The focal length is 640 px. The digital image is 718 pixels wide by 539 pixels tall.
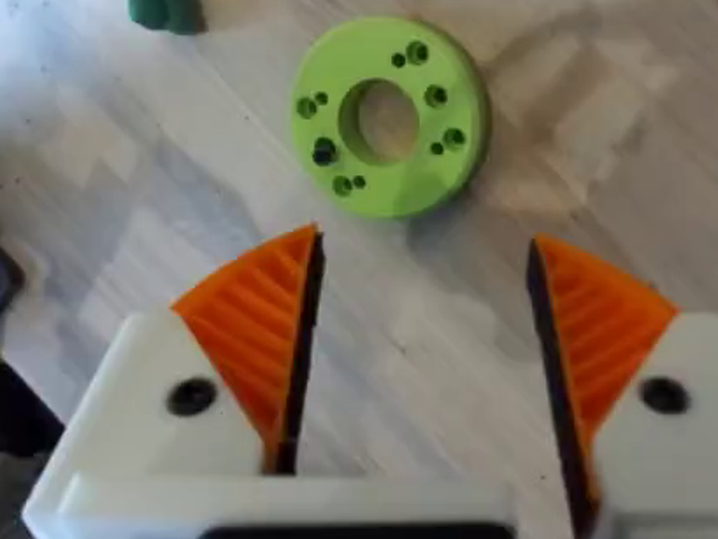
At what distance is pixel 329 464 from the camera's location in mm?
374

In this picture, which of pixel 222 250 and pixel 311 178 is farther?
pixel 222 250

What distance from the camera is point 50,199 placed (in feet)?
1.275

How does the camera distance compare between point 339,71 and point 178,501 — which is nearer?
point 178,501

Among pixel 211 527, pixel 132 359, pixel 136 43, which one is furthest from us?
pixel 136 43

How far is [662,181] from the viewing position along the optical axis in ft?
0.840

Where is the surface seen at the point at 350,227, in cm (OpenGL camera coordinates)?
(-0.4, 2.1, -31.9)

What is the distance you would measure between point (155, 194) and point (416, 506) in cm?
28.4

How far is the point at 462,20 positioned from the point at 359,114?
0.063 meters

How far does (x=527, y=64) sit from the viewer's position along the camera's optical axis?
0.262 metres

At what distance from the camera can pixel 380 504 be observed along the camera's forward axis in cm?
11.5

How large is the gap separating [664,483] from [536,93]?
182mm

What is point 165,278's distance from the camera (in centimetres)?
37.5

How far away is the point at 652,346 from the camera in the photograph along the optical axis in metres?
0.159

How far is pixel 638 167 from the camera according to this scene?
0.847ft

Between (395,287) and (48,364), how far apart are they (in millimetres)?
253

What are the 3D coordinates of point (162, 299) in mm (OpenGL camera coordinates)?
(-112, -17, -381)

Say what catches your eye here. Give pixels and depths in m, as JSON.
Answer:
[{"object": "lime-green disc", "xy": [388, 116], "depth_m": 0.291}]
